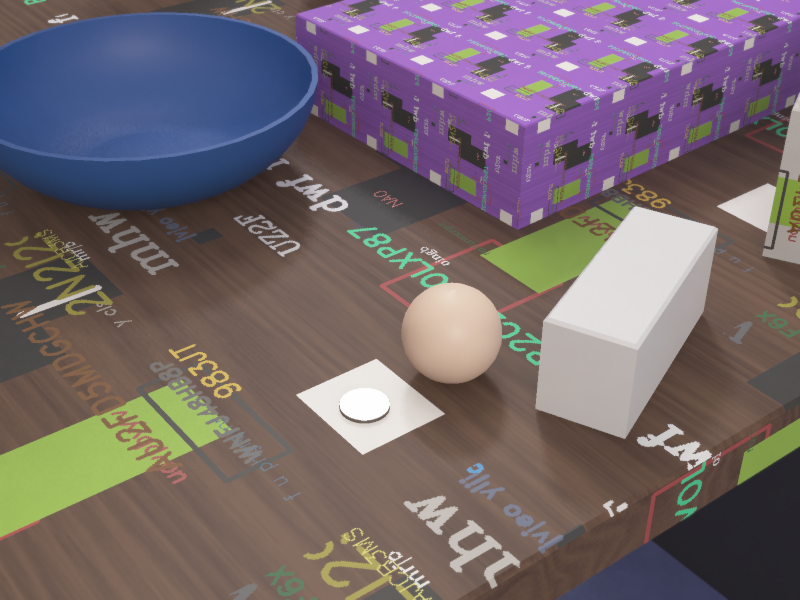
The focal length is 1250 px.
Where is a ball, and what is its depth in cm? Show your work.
Pixel: (451, 333)
Edge pixels: (452, 283), (452, 383)
Span in pixels = 383 - 283 = 100 px
True span ≈ 3.9 cm
Depth = focal length × true span / span in pixels = 1250 × 3.9 / 100 = 48.8 cm
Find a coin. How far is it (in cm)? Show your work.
Pixel: (364, 405)
Edge pixels: (339, 406), (389, 406)
Span in pixels = 389 - 339 = 50 px
True span ≈ 1.9 cm
Depth = focal length × true span / span in pixels = 1250 × 1.9 / 50 = 47.5 cm
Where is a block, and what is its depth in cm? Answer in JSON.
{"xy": [624, 321], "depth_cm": 45.9}
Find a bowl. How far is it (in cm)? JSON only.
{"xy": [150, 107], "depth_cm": 68.5}
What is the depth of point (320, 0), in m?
0.847
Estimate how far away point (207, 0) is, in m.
0.845
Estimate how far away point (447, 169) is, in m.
0.622
